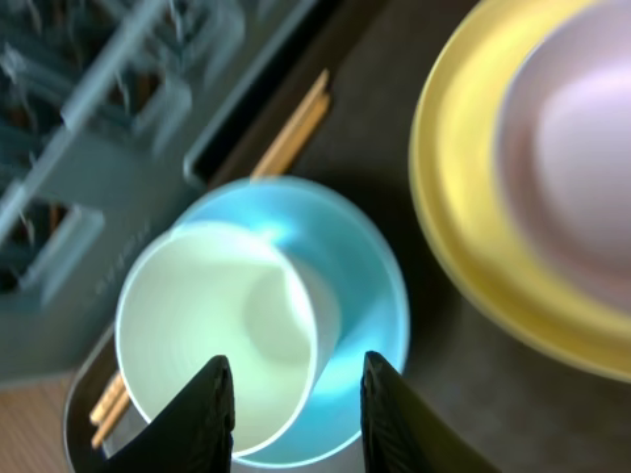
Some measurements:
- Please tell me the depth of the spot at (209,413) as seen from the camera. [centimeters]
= 7.0
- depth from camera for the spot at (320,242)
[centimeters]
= 19.6
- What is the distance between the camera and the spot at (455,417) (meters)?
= 0.201
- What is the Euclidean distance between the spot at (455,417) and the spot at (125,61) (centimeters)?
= 20.6
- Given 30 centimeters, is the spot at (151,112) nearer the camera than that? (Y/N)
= Y
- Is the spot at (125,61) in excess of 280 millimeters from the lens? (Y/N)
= N
